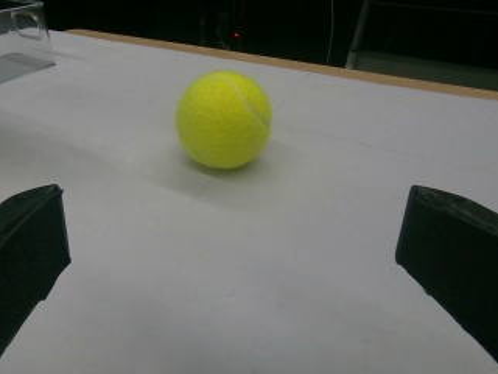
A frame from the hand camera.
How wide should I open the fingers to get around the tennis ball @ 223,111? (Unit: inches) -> ~2.4 in
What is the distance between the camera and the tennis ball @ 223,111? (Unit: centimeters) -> ~20.5 cm
